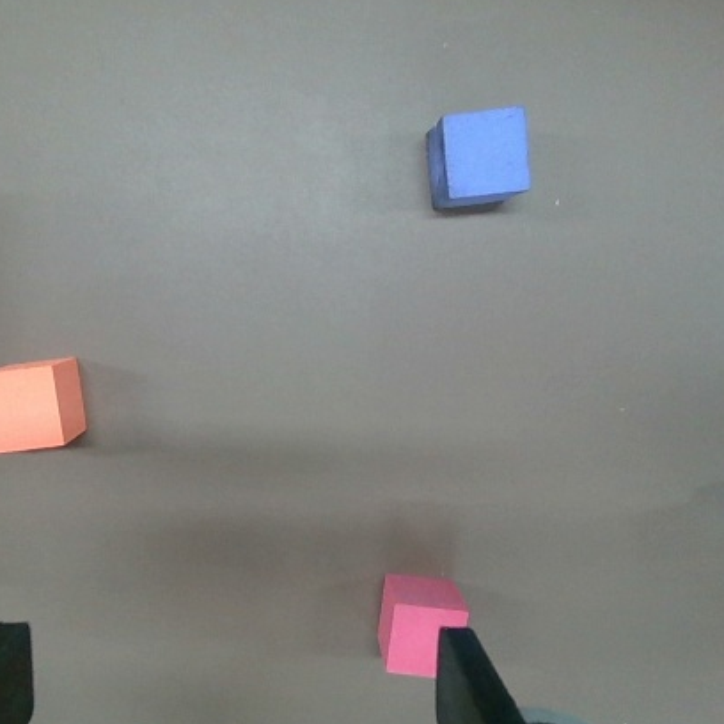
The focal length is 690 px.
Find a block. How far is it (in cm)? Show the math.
Position in the image: (32, 405)
Opposite edges: (26, 362), (38, 448)
Size in pixels = sqrt((38 - 26)^2 + (448 - 362)^2) = 87 px
True size: about 6.6 cm
Distance = focal length * true size / size in pixels = 690 * 6.6 / 87 = 52.3 cm
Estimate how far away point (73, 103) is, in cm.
54.5
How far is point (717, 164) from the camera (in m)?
0.542
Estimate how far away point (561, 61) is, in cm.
53.4
